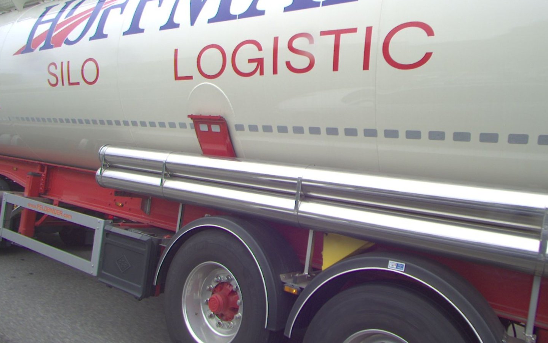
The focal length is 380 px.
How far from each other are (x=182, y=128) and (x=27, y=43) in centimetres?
274

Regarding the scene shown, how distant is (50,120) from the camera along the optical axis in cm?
453

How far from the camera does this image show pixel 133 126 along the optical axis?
363cm

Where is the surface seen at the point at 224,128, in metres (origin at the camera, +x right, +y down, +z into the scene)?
(-0.37, -0.31, 2.90)

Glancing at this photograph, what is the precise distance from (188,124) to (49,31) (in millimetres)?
2365

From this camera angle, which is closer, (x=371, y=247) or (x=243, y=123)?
(x=371, y=247)

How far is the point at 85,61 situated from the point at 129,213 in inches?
59.4

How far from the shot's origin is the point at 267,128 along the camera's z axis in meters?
2.67

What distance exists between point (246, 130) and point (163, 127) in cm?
93

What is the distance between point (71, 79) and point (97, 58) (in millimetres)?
516

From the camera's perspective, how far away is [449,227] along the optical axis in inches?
140

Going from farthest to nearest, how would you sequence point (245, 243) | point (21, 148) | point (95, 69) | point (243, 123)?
point (21, 148)
point (95, 69)
point (245, 243)
point (243, 123)

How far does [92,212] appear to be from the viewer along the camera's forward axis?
448 cm

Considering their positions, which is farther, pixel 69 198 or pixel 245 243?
pixel 69 198

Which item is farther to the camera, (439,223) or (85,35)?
(85,35)

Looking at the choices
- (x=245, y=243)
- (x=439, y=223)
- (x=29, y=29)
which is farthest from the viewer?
(x=29, y=29)

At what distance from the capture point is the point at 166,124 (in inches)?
131

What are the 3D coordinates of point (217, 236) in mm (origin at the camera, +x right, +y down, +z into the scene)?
(-508, 566, 3408)

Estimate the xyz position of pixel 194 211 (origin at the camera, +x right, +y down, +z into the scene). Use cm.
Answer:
(-72, 35, 350)

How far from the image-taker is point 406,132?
6.83 feet

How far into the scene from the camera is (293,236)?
2852 millimetres

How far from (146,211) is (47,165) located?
1.90 m

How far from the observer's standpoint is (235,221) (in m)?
3.28
